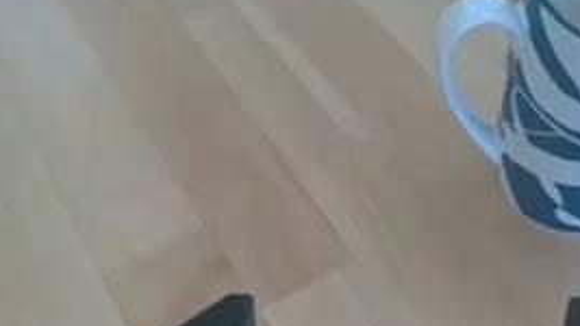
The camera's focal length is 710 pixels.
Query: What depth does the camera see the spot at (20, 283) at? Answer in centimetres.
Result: The spot at (20, 283) sits about 29.2 centimetres away.
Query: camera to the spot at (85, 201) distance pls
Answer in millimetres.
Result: Looks like 320 millimetres.
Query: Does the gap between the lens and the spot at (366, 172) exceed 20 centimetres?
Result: yes
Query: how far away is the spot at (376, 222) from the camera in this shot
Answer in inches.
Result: Close to 12.2 inches.
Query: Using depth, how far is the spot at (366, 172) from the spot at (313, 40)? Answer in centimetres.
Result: It comes to 9.7 centimetres.
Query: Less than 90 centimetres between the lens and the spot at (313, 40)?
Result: yes
